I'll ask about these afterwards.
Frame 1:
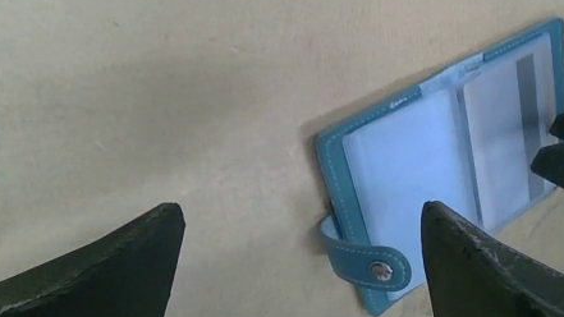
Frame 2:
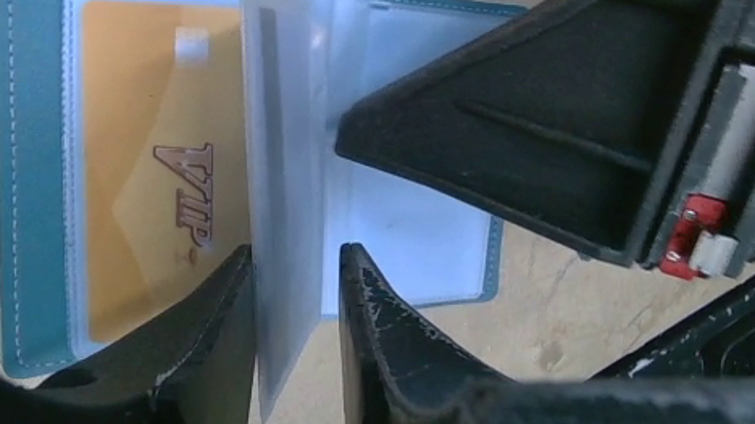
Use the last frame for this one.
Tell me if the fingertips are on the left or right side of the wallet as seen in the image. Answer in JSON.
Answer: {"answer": "right"}
